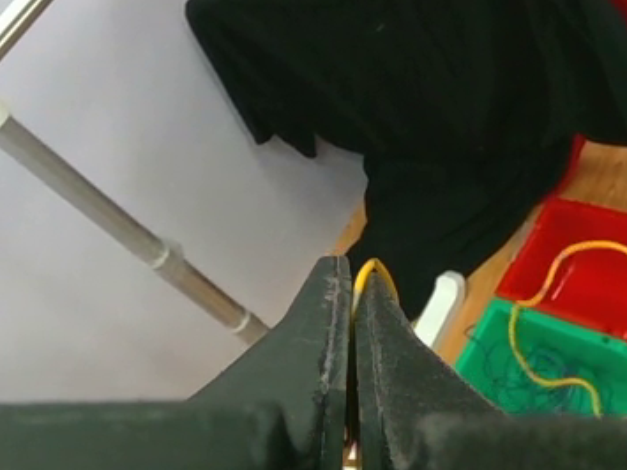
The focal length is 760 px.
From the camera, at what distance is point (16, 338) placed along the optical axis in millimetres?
754

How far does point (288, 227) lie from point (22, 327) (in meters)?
0.336

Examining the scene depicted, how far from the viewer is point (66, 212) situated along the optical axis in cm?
76.3

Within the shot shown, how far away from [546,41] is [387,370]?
0.559 metres

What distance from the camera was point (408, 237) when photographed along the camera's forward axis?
0.887 m

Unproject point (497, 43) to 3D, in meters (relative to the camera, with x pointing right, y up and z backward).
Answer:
(0.156, 0.162, -0.629)

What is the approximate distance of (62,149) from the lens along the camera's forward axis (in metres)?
0.748

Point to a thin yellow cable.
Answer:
(366, 272)

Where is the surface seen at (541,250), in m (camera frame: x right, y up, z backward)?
(0.227, -0.015, -0.749)

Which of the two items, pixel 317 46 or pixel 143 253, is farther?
pixel 317 46

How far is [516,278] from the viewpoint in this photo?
73.4 centimetres

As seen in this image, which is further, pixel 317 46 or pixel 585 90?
pixel 317 46

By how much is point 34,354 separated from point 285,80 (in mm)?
374

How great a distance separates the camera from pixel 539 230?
2.438 ft

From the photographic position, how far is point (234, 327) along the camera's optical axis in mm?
635

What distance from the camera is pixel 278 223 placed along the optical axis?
943 millimetres

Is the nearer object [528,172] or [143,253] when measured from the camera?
[143,253]

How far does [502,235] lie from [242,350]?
34.1cm
